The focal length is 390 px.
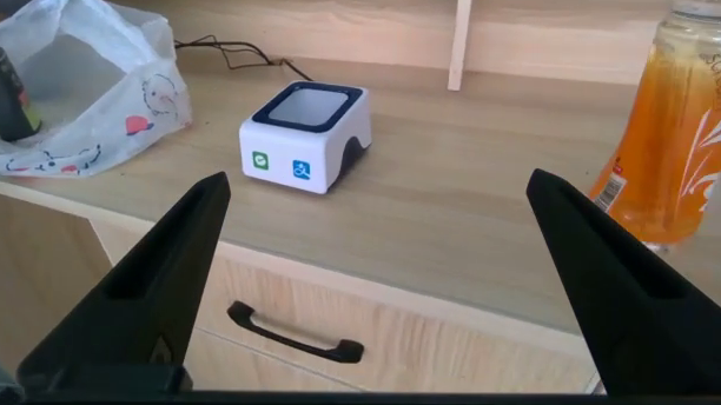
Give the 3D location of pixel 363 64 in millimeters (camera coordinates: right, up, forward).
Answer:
(4, 249, 695)

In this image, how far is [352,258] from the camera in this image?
28.9 cm

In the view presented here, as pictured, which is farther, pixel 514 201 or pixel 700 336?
pixel 514 201

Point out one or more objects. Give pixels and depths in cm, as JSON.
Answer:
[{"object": "orange bottle", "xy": [685, 127], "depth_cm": 23.2}, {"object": "scanner", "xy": [305, 137], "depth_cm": 33.6}]

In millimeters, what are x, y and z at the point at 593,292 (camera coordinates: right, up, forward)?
(53, -20, 88)

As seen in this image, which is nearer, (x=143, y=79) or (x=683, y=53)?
(x=683, y=53)

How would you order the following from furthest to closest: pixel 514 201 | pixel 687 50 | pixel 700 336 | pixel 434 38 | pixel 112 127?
pixel 434 38 > pixel 112 127 > pixel 514 201 > pixel 687 50 > pixel 700 336

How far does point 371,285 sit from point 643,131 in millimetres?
205

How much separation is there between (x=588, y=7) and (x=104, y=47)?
667mm

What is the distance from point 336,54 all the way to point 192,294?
27.31 inches

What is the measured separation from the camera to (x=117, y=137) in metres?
0.415

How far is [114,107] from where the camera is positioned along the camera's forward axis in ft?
1.414

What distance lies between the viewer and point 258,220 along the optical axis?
33.1 cm

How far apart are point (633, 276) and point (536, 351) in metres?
0.188

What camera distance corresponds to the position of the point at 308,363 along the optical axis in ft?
1.213

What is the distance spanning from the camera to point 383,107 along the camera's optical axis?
1.738ft

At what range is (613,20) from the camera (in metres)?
0.544

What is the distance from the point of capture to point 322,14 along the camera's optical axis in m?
0.686
